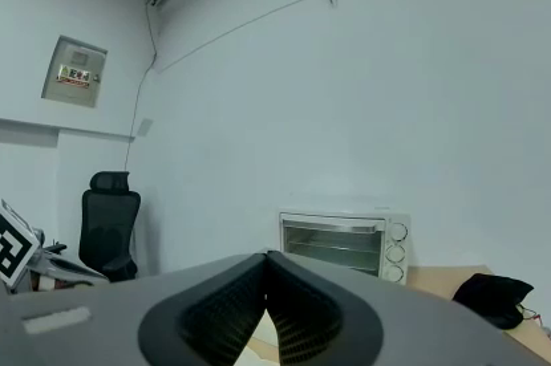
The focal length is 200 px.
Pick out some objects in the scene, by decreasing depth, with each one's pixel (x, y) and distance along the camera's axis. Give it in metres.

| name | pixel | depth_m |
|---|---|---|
| black office chair | [110, 208] | 1.200 |
| white toaster oven | [373, 244] | 0.518 |

